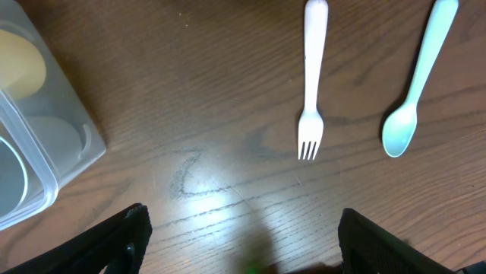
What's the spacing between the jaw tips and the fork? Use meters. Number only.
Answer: 0.178
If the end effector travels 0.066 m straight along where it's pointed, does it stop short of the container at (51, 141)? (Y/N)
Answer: Y
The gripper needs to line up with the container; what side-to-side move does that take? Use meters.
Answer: 0.146 left
